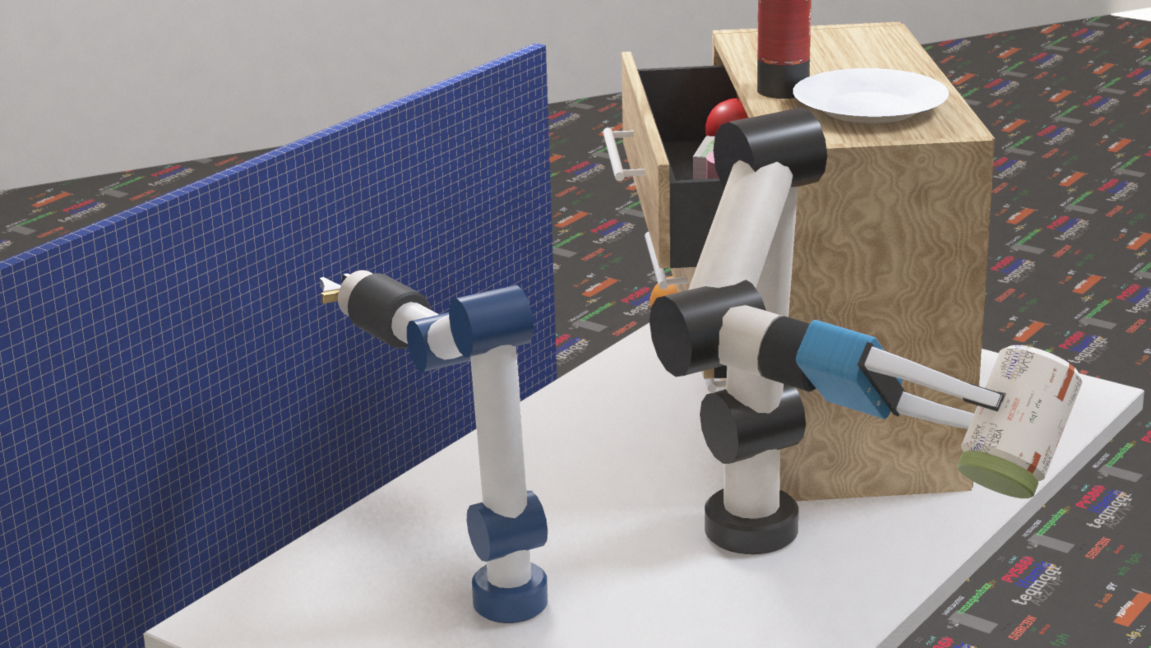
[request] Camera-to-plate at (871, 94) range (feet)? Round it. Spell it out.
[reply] Eight feet
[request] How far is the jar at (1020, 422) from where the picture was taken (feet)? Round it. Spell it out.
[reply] Six feet
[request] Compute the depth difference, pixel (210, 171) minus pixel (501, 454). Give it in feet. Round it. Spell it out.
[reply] Twelve feet
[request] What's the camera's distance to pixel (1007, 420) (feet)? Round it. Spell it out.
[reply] Six feet
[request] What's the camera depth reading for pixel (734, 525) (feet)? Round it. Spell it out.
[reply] Seven feet
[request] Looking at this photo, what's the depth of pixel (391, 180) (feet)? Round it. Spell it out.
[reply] Nine feet
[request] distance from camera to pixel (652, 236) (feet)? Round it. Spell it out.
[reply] Eight feet
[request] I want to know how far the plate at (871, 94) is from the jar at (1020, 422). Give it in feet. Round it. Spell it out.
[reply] Two feet
